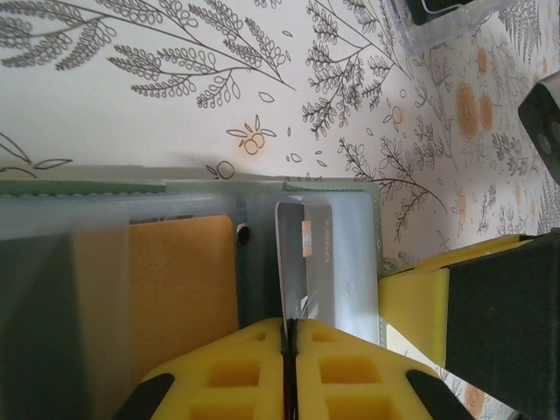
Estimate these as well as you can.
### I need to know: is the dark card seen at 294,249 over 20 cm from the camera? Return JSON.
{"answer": false}

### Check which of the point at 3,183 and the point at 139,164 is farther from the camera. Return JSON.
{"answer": "point at 139,164"}

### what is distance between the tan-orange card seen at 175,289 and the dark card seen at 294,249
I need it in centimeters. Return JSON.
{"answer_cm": 3.9}

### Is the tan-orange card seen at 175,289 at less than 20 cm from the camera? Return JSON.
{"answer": true}

